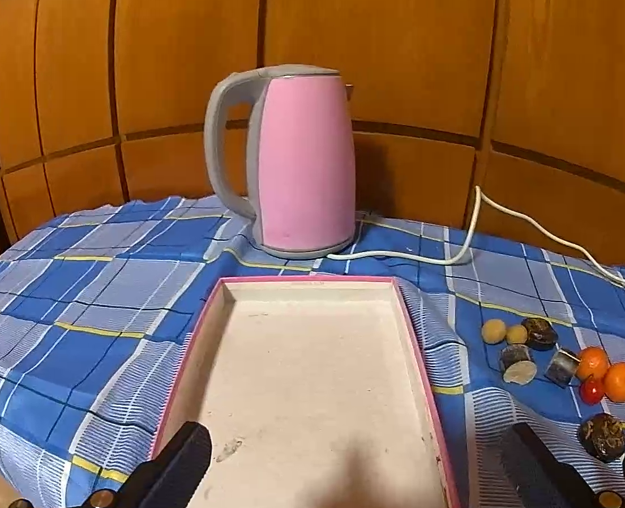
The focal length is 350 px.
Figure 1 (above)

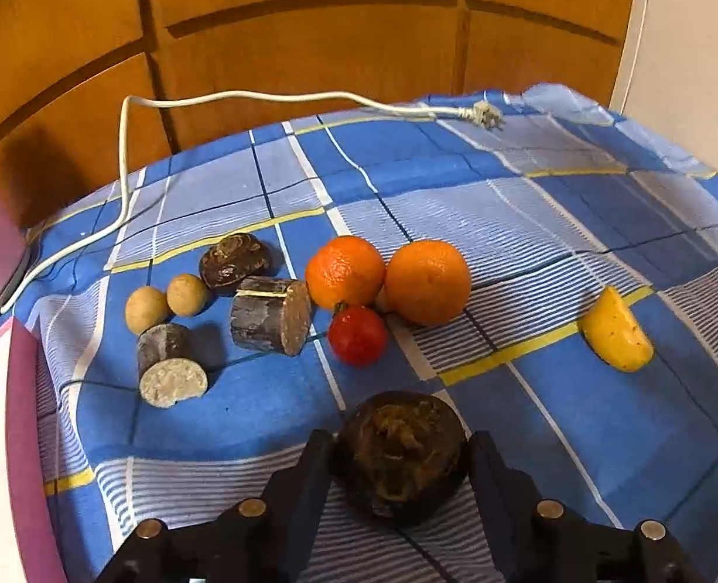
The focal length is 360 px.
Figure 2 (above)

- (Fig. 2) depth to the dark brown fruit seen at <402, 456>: 100mm
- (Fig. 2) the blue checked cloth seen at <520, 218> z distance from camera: 243mm
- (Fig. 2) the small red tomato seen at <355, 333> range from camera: 152mm
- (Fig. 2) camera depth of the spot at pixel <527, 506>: 66mm
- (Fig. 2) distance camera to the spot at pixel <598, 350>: 152mm
